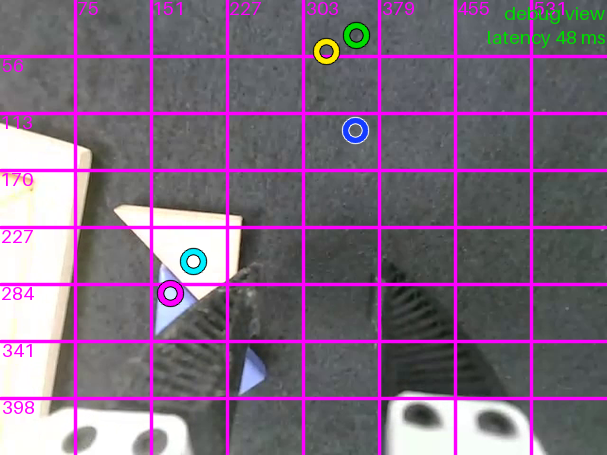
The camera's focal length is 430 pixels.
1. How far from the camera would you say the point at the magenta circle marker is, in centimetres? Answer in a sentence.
As far as I can tell, the point at the magenta circle marker is 13.1 cm from the camera.
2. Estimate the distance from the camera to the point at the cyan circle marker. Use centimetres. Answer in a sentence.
Seen from the camera, the point at the cyan circle marker lies at a depth of 12.8 cm.
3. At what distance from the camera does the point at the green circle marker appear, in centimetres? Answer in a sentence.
The point at the green circle marker is at a depth of 11.8 cm.
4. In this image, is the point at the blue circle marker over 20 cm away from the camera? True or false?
False.
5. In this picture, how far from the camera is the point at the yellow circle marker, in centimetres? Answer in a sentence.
The camera's distance to the point at the yellow circle marker comes out to 11.9 cm.
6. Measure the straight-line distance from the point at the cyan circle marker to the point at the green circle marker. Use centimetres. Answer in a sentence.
As the crow flies, the point at the cyan circle marker to the point at the green circle marker is 7.9 cm.
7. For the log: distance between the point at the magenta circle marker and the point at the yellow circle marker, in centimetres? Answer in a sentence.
The estimated distance from the point at the yellow circle marker to the point at the magenta circle marker is 8.4 cm.
